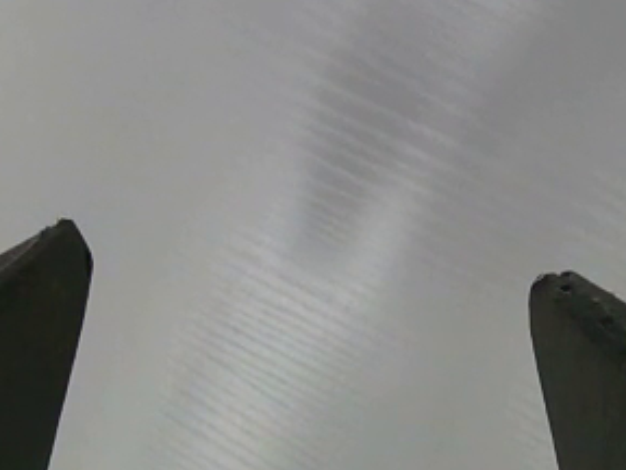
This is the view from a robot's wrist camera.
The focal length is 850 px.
Tell me whether the point at (601, 303) is closer to the camera than the point at (127, 240). Yes or no?

Yes.

Tell me how far it is between the point at (127, 240) and the point at (601, 303). No need to be exact.

Roughly 21 cm.

Camera distance of the point at (551, 257)? No need to be exact.

It's about 28 cm away.

Distance from camera to the point at (166, 436): does it exceed 10 cm? Yes or no?

Yes.

What is the distance between the camera and the point at (264, 1)? No need to be exact.

Looks like 28 cm.

Is the gap between the camera and the point at (55, 188) smaller than 21 cm? Yes or no?

No.

What's the distance from my viewpoint to the point at (429, 205)? No need to be exact.

Maybe 28 cm.

Distance from the point at (551, 257) to the point at (55, 188)? No need to be exact.

Around 17 cm.

